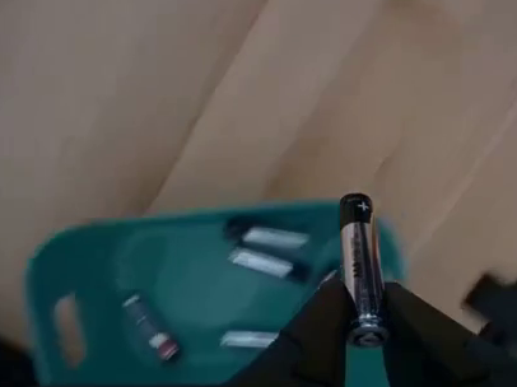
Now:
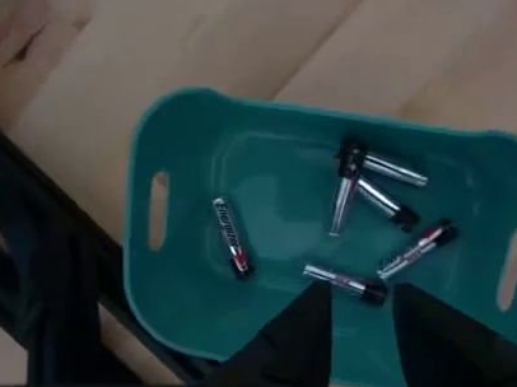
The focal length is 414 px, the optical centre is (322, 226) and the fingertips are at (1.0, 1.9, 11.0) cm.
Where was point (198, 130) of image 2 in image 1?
[89, 248]
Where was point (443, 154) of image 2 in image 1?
[317, 217]
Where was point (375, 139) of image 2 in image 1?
[256, 217]
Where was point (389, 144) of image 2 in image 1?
[265, 218]
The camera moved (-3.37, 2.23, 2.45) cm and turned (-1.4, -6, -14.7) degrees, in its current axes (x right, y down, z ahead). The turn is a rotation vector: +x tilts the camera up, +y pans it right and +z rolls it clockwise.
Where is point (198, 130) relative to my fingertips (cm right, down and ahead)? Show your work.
In image 1: (89, 248)
Lens distortion: small
Corrected for the turn = (89, 248) rotated by (1.4, 6, 14.7) degrees = (146, 186)
Shift in y = 186 - 130 = 56 px
Pixels from centre = 186 - 226 = -40 px
Depth = (focal length * move down - pixels from centre * move ahead) / shift = (414 * 2.23 - (-40) * 2.45) / 56 = (923.22 - (-98)) / 56 = 1021.22 / 56 = 18.2 cm
Right of the camera = (x - centre x) * depth / focal length = (198 - 322) * 18.2 / 414 = -5.5 cm
Down from the camera = (y - centre y) * depth / focal length = (130 - 226) * 18.2 / 414 = -4.2 cm
Offset = (right, down, depth) - fingertips = (-5.5, -4.2, 18.2) - (1.0, 1.9, 11.0) = (-6.5, -6.1, 7.2) cm
Between the fingers? no
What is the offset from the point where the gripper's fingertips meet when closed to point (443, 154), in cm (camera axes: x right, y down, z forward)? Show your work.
In image 1: (317, 217)
Lens distortion: small
Corrected for the turn = (317, 217) rotated by (1.4, 6, 14.7) degrees = (364, 211)
Shift in x = 364 - 443 = -79 px
Pixels from centre = 364 - 322 = 42 px
Depth = (focal length * move right - pixels from centre * move ahead) / shift = (414 * (-3.37) - 42 * 2.45) / (-79) = (-1395.18 - 102.9) / (-79) = -1498.08 / (-79) = 19.0 cm
Right of the camera = (x - centre x) * depth / focal length = (443 - 322) * 19.0 / 414 = 5.6 cm
Down from the camera = (y - centre y) * depth / focal length = (154 - 226) * 19.0 / 414 = -3.3 cm
Offset = (right, down, depth) - fingertips = (5.6, -3.3, 19.0) - (1.0, 1.9, 11.0) = (4.6, -5.2, 8.0) cm
Between the fingers? no
